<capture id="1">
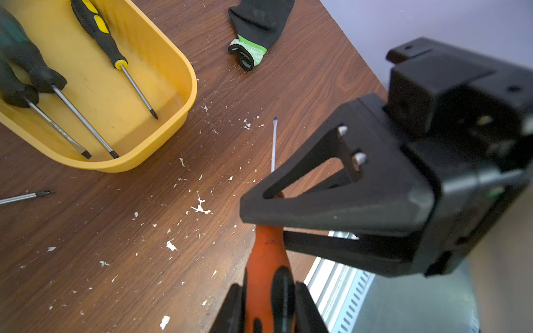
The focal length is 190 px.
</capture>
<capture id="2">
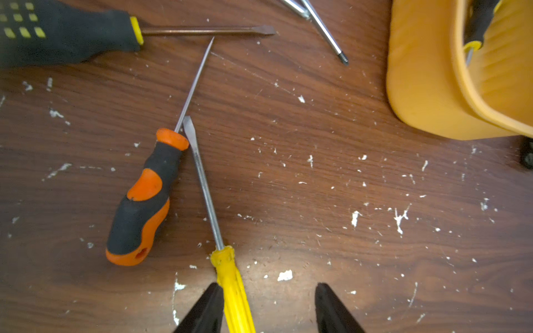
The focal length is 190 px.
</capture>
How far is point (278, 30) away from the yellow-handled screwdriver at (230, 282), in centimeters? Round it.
19 cm
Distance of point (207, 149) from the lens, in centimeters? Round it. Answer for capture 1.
28 cm
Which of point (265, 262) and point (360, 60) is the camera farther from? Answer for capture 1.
point (360, 60)
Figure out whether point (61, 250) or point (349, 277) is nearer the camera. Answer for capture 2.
point (61, 250)
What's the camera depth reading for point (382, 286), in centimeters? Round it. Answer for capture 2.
19 cm
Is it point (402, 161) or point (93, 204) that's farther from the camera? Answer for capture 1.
point (93, 204)
